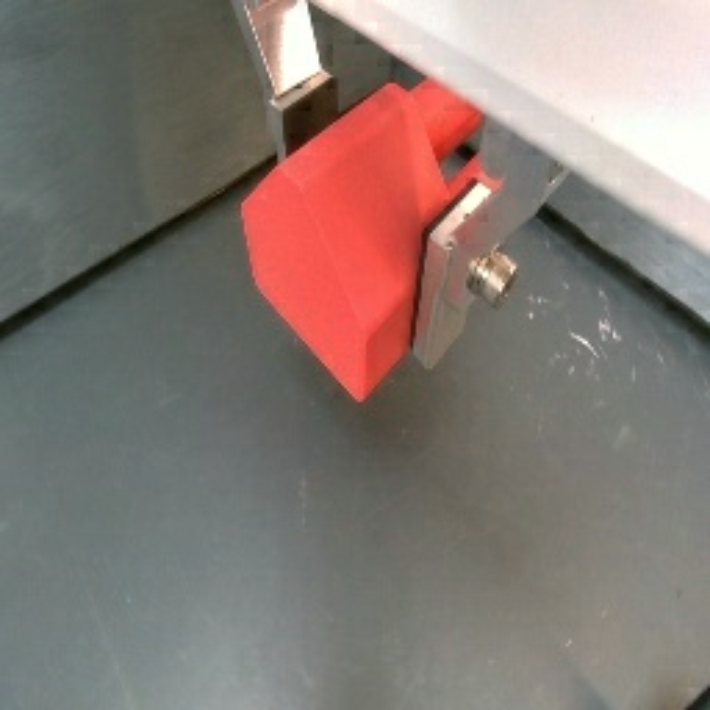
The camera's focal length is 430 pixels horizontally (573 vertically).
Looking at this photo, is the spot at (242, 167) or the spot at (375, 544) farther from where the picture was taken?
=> the spot at (242, 167)
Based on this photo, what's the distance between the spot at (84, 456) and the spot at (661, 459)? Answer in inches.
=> 9.3 inches
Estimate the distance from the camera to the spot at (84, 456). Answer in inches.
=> 6.8 inches
